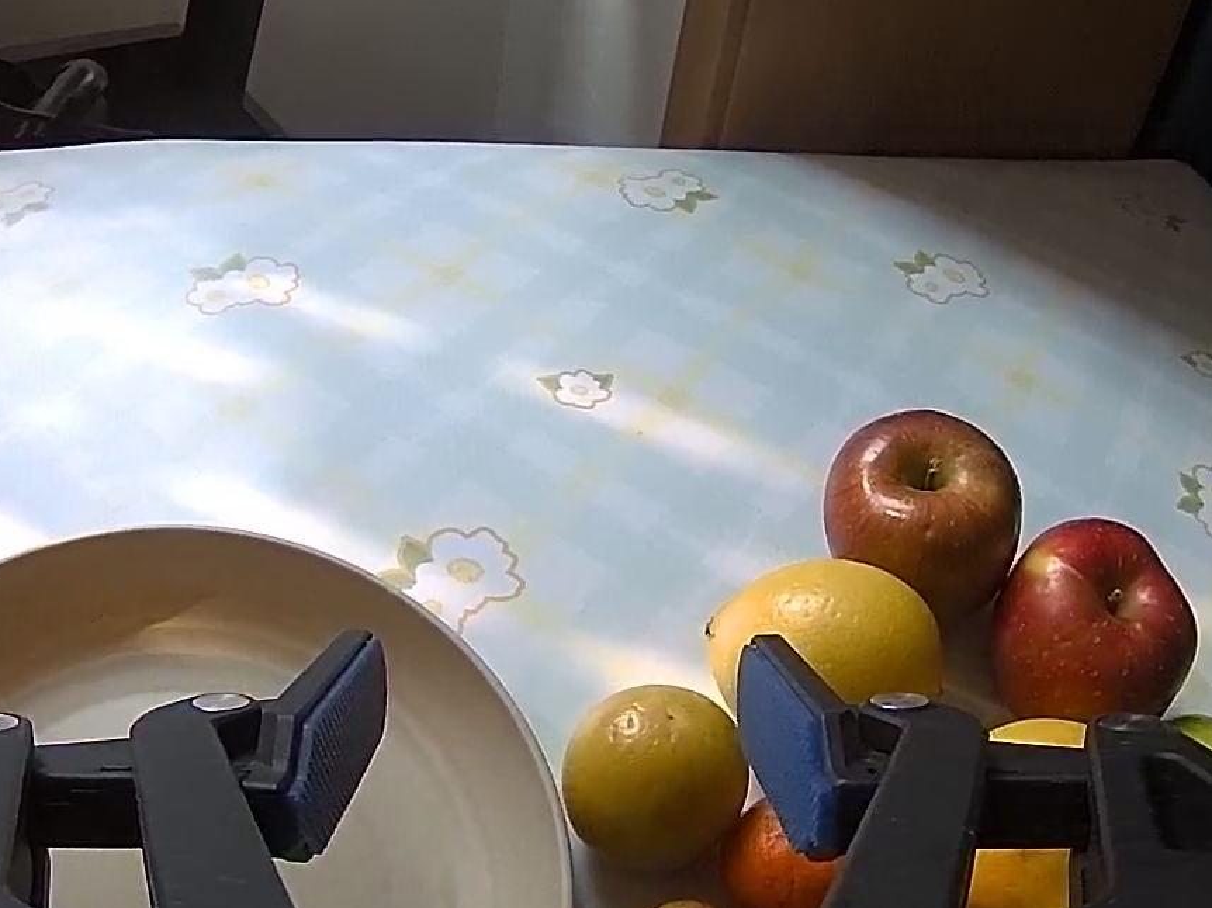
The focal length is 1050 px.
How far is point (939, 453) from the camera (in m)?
0.294
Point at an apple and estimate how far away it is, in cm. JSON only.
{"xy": [1094, 631], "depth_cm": 25.3}
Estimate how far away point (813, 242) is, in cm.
47.0
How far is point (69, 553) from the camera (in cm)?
26.7
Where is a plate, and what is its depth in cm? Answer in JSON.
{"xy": [86, 631], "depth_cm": 26.8}
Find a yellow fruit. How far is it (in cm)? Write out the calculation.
Position in the image: (859, 624)
Edges: (706, 636), (935, 626)
Size in the image = sqrt((935 - 706)^2 + (636 - 626)^2) = 229 px
Real size: about 6.0 cm
Depth = focal length * real size / size in the image = 1050 * 6.0 / 229 = 27.5 cm
